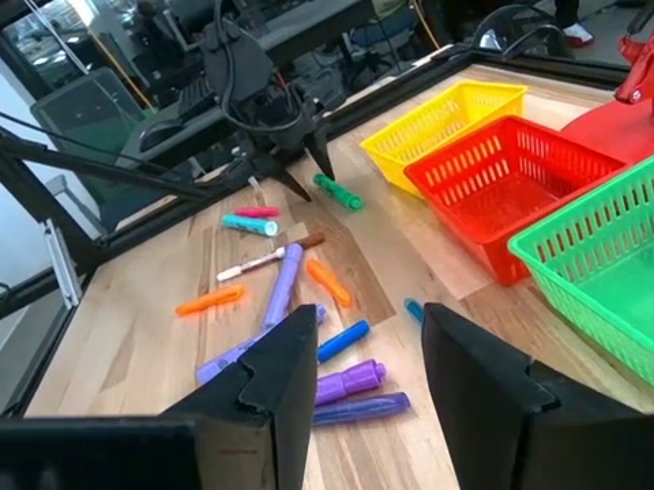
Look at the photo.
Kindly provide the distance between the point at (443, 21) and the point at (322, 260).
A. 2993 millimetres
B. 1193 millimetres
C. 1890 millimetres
A. 2993 millimetres

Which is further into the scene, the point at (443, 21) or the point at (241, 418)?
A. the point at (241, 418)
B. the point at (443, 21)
B. the point at (443, 21)

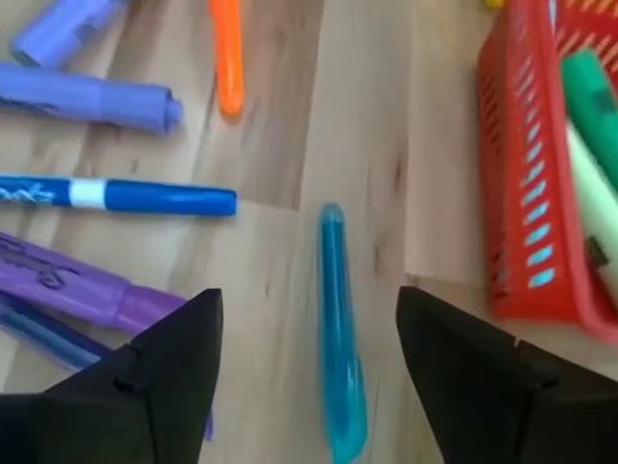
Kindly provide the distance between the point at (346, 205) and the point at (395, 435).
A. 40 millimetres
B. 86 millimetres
B. 86 millimetres

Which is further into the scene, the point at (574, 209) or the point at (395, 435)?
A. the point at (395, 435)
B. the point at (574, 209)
A. the point at (395, 435)

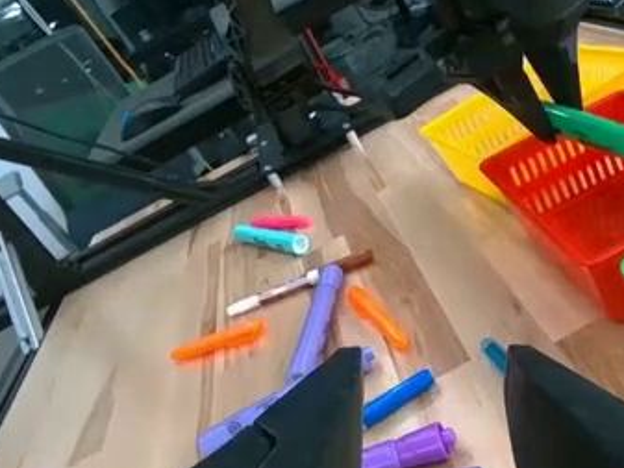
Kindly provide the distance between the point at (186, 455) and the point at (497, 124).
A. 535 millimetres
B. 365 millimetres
B. 365 millimetres

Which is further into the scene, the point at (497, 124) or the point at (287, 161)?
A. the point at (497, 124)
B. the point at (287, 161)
B. the point at (287, 161)

